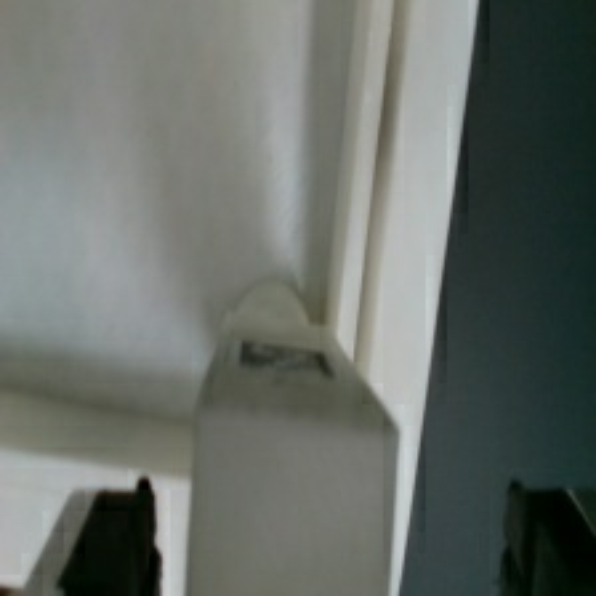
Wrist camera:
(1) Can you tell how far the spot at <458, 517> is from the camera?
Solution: ~0.179 m.
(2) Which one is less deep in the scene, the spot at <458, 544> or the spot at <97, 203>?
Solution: The spot at <97, 203>.
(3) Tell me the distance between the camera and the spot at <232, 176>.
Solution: ~0.150 m.
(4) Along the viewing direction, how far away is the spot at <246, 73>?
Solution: ~0.146 m.
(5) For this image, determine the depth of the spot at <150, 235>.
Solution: ~0.150 m.
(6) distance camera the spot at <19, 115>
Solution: ~0.141 m.
